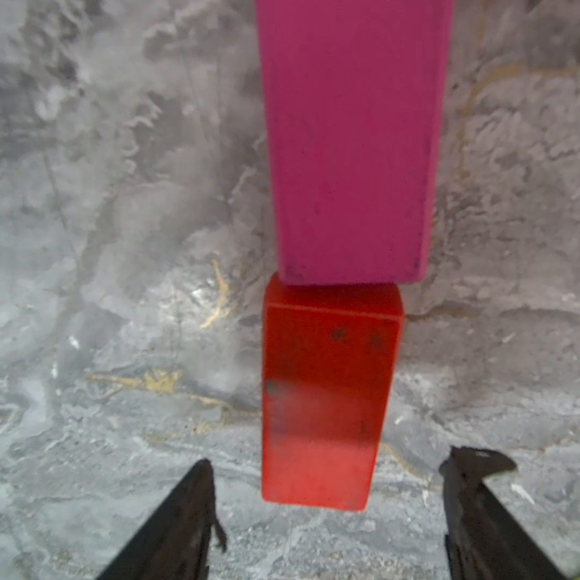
What horizontal-and-vertical displacement aligns the gripper with the magenta block at pixel column 350, row 13 in cm? Use signs: + is left and down.
Answer:
(-0.2, -9.6)
Please estimate the fingertips' distance from the red block at pixel column 333, row 329. Report lengths in cm.
Answer:
4.7
